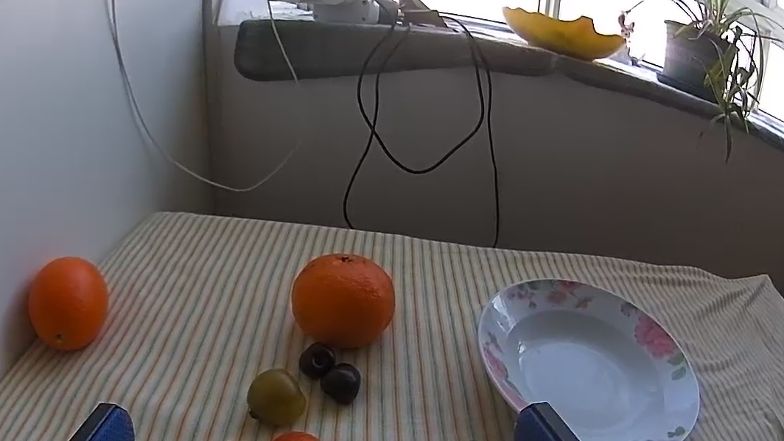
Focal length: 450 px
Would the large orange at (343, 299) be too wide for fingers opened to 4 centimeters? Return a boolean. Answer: True
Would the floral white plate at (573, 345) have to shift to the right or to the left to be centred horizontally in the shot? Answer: Left
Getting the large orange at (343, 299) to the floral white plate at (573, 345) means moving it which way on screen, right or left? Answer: Right
